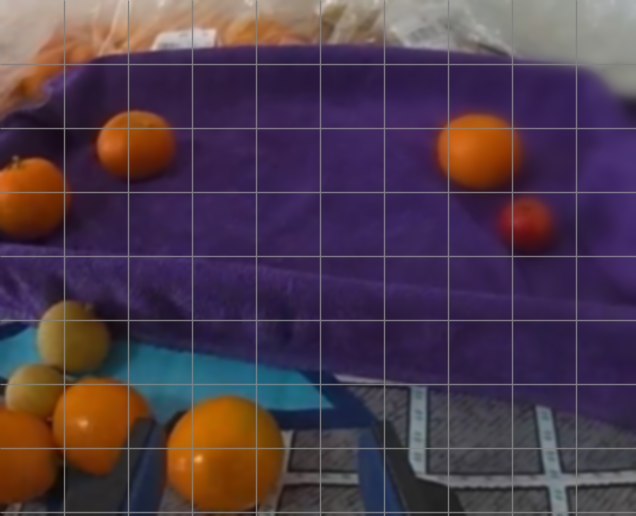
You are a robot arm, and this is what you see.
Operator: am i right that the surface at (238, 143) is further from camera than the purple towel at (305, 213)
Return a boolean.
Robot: True
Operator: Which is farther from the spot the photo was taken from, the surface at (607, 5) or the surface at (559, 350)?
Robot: Of the surface at (607, 5) and the surface at (559, 350), the camera is farther from the surface at (607, 5).
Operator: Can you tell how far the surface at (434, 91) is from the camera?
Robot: From the viewpoint of this photo, the surface at (434, 91) is 31.4 cm away.
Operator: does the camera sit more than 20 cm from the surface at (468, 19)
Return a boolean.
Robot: True
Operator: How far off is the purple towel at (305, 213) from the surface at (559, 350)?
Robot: The 3D distance between the surface at (559, 350) and the purple towel at (305, 213) comes to 12.8 cm.
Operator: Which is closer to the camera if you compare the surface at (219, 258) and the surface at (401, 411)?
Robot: When the surface at (219, 258) and the surface at (401, 411) are compared by distance to the camera, the closer is the surface at (401, 411).
